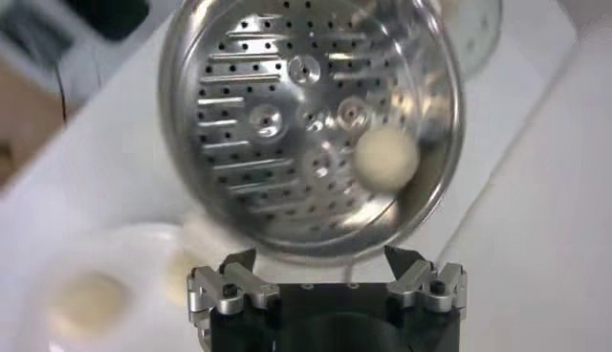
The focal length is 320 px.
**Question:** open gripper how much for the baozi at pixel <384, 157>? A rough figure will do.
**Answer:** 7 centimetres wide.

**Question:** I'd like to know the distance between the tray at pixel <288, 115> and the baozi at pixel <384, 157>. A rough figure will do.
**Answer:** The distance is about 12 centimetres.

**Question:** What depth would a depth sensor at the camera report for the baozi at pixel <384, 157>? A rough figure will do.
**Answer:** Roughly 35 centimetres.

